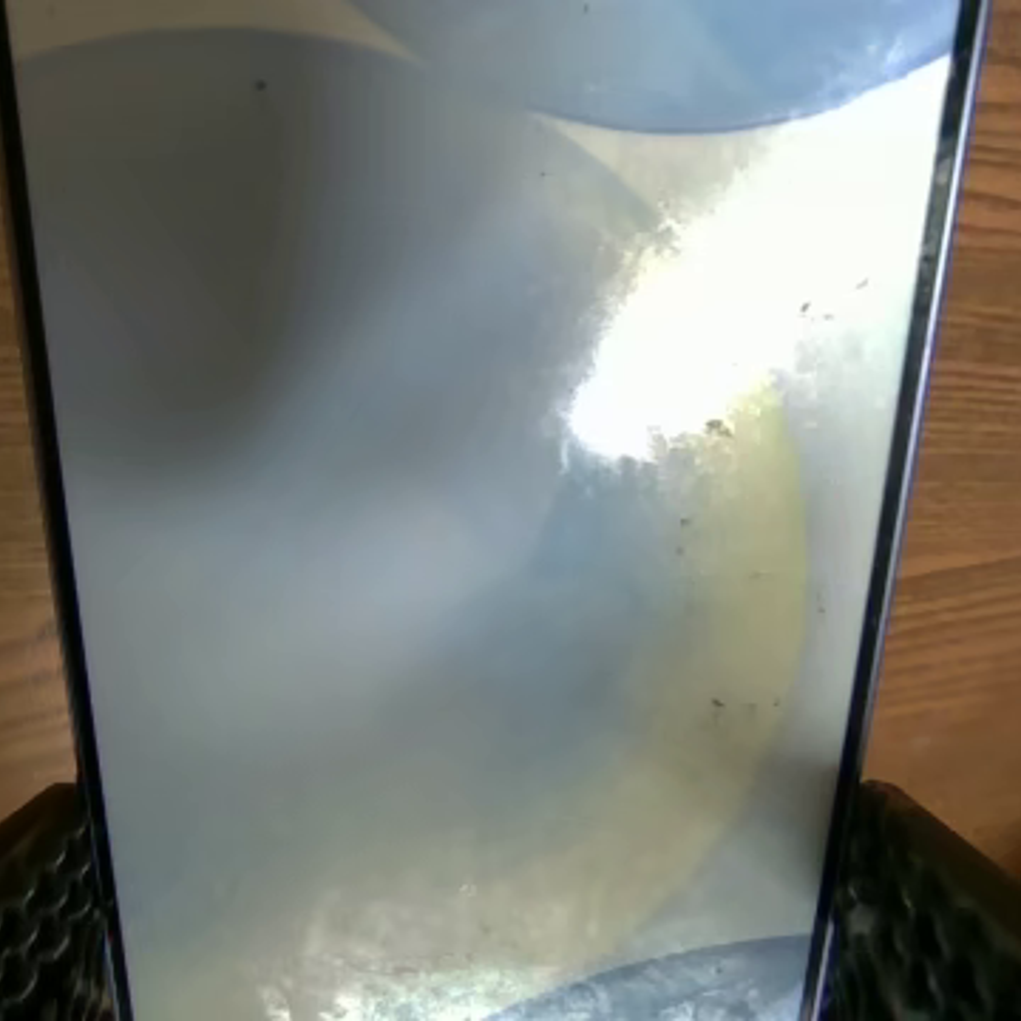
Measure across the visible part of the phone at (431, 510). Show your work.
True size ≈ 7.8 cm
Edges: (46, 510), (900, 510)
Size in the image = 900 - 46 = 854 px
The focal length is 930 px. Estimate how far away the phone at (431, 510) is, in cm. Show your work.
Depth = focal length × true size / size in the image = 930 × 7.8 / 854 = 8.5 cm
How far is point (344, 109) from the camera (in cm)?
7.4
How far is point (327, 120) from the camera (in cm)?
7.4
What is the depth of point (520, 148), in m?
0.075
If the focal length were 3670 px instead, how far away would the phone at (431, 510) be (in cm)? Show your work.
Depth = focal length × true size / size in the image = 3670 × 7.8 / 854 = 33.5 cm
